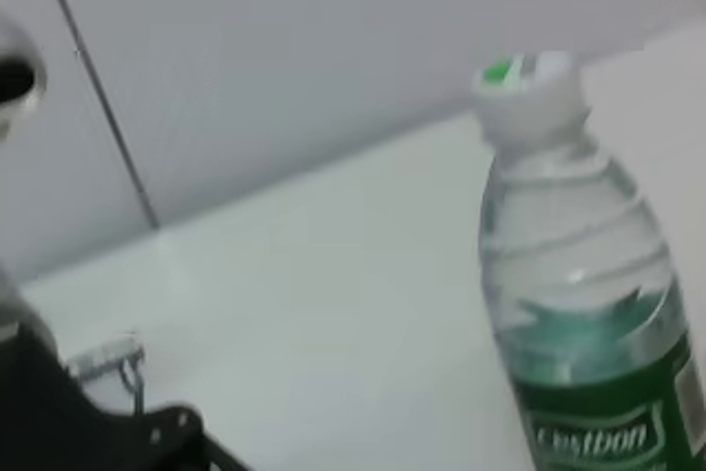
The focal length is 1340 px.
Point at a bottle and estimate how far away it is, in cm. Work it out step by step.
Location: (576, 259)
Edge pixels: (496, 336), (679, 291)
Size in pixels = √((679 − 496)² + (336 − 291)²) = 188 px
True size ≈ 5.6 cm
Distance = focal length × true size ÷ size in pixels = 1340 × 5.6 ÷ 188 = 39.9 cm
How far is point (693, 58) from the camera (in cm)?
82.3
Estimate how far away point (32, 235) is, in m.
0.874
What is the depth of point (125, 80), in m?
0.844
